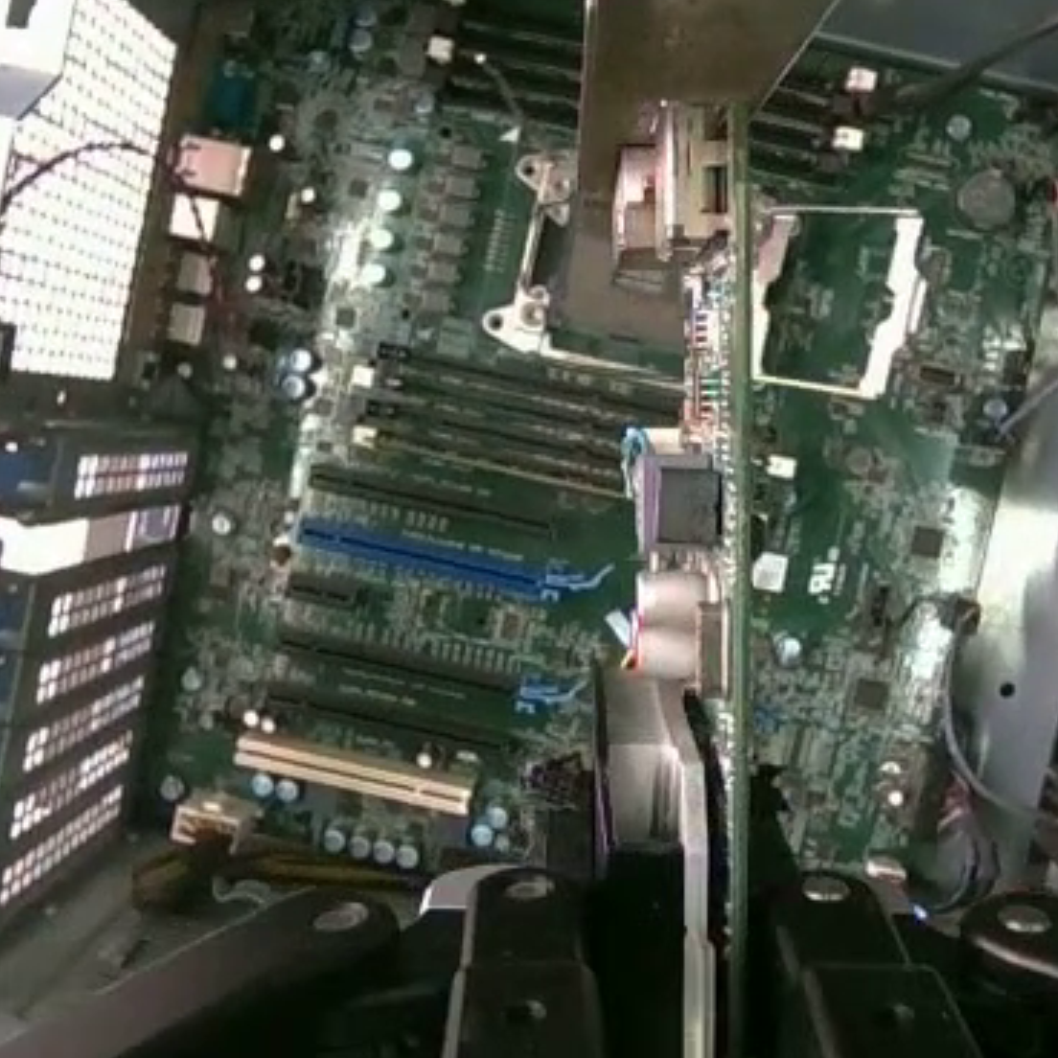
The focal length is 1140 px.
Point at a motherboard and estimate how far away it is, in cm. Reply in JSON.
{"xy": [435, 380], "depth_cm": 40.6}
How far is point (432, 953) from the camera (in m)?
0.103
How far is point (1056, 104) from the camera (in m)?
0.391
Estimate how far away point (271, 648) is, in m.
0.413
